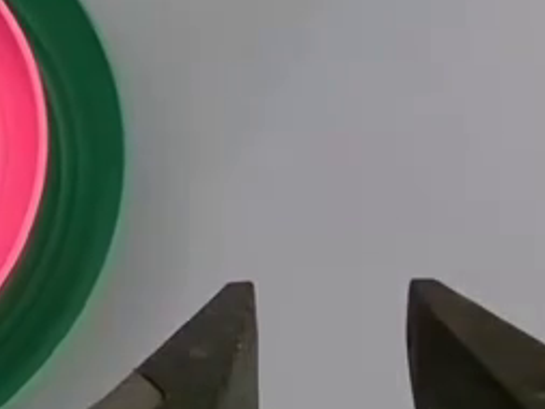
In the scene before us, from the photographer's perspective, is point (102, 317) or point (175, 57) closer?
point (102, 317)

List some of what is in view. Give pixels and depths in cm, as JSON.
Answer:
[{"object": "green plate", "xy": [82, 102], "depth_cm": 30.1}]

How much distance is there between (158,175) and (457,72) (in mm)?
198

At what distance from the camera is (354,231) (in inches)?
14.35

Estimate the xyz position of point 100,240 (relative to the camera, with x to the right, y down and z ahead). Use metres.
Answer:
(-0.071, 0.015, 0.288)

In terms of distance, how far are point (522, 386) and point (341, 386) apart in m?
0.28

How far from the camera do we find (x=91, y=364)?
0.968ft

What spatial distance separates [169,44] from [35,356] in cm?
16.8

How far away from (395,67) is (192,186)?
145 millimetres

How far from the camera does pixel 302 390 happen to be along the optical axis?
1.086 ft

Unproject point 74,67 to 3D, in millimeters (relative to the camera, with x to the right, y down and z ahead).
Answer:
(-86, -59, 302)

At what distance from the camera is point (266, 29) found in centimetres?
37.7

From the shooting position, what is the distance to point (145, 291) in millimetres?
314

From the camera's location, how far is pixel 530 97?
0.44 m

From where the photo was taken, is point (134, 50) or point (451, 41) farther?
point (451, 41)

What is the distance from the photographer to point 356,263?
36.0cm

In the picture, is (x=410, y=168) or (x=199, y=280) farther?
(x=410, y=168)

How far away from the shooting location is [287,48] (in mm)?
379
